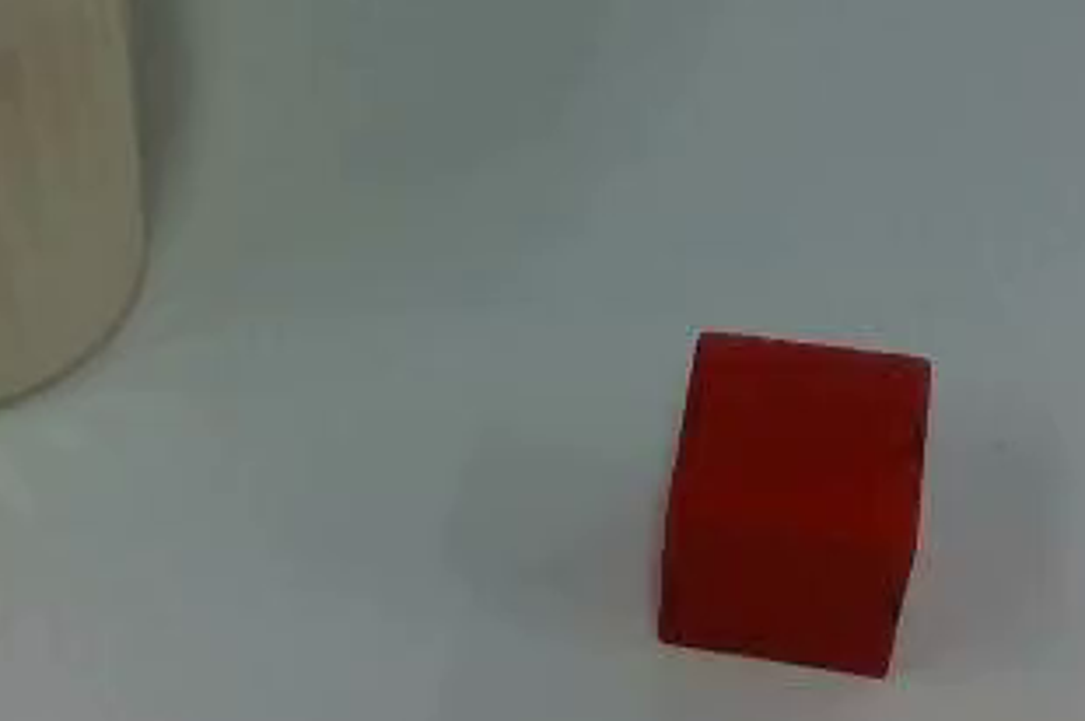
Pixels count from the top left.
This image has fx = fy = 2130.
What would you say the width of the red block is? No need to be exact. 0.05 m
